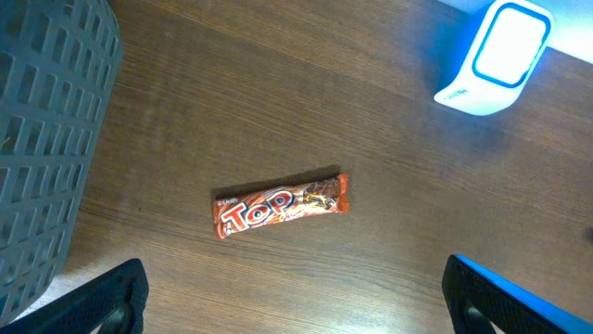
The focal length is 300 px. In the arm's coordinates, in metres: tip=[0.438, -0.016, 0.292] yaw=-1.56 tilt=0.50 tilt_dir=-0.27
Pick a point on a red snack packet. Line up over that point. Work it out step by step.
Red snack packet: at (271, 207)
Spot straight below the gripper: (262, 199)
Error right in the image ≈ 0.011 m
Error up in the image ≈ -0.010 m
Image right, in the arm's axes = (cos(yaw), sin(yaw)) = (cos(-1.56), sin(-1.56)) = (0.011, -1.000)
Image up, in the arm's axes = (-sin(yaw), cos(yaw)) = (1.000, 0.011)
Move = error right * image right + error up * image up = 0.011 * (0.011, -1.000) + (-0.010) * (1.000, 0.011) = (-0.010, -0.011) m
New position = tip + move = (0.438, -0.016) + (-0.010, -0.011) = (0.428, -0.027) m
Distance to move = sqrt((-0.010)^2 + (-0.011)^2) = 0.015 m
Lined up before the move (within 0.02 m)? 0.015 < 0.02, so yes
